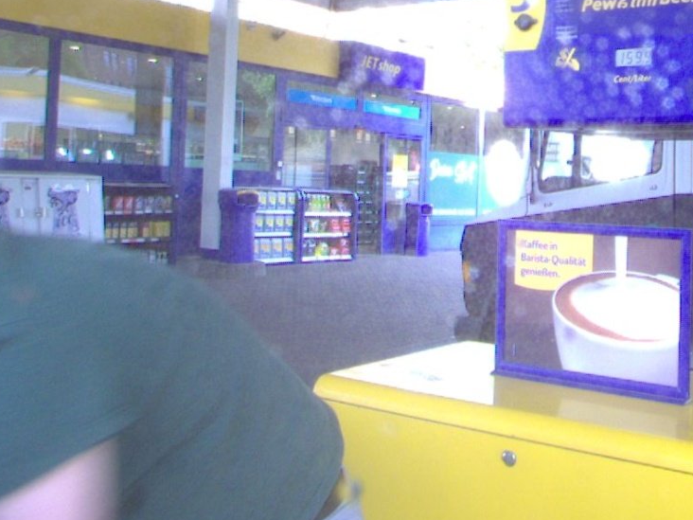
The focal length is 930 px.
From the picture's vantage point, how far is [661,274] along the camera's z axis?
17.7ft

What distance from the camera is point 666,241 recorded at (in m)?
5.40

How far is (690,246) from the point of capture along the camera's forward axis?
17.4 feet

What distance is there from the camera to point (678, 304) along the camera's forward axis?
5358 mm

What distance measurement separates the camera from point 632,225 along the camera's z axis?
5534 millimetres

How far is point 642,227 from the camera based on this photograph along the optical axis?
545 cm

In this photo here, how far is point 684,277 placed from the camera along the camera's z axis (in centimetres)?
534
